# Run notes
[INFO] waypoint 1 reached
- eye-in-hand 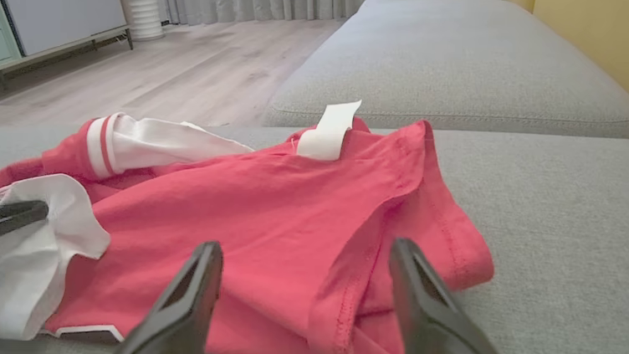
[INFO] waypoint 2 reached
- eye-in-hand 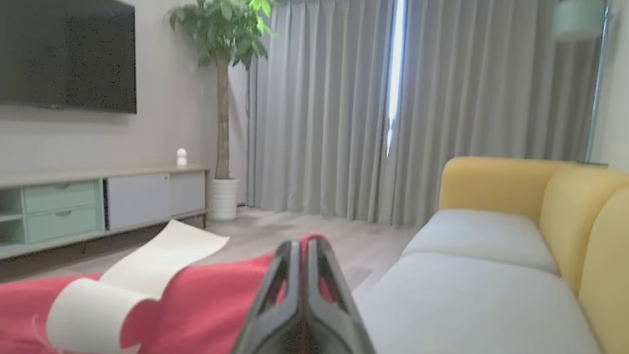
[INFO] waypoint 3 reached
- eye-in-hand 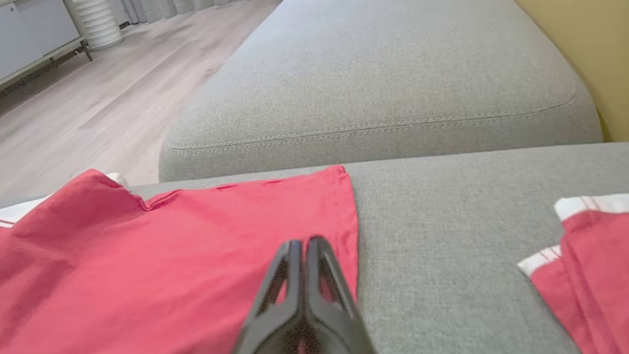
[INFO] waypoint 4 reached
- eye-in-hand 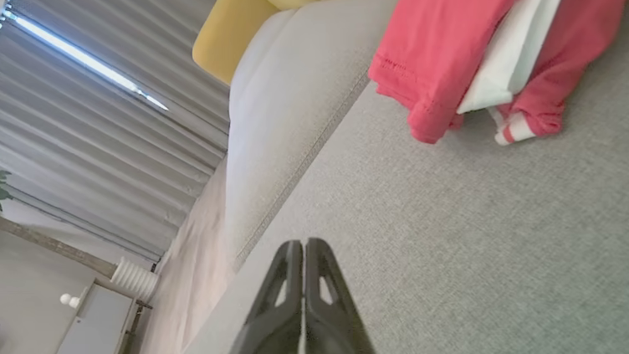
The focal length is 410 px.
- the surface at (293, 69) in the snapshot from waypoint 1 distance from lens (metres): 2.2
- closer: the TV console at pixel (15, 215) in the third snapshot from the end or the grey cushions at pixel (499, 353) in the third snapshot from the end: grey cushions
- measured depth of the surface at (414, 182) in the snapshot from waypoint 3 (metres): 0.3
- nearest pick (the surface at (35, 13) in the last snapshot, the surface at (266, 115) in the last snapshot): surface at (266, 115) in the last snapshot
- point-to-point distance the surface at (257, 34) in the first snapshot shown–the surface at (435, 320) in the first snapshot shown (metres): 3.2
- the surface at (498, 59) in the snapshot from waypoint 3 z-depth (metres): 0.5
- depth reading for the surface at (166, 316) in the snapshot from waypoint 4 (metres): 2.5
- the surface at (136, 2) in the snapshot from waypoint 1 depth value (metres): 3.1
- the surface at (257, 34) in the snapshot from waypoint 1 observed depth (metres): 3.1
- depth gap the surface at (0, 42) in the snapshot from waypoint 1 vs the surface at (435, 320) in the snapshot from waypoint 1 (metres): 1.9
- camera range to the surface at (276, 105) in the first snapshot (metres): 0.6
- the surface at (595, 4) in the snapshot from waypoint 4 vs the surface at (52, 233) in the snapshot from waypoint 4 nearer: surface at (595, 4) in the snapshot from waypoint 4
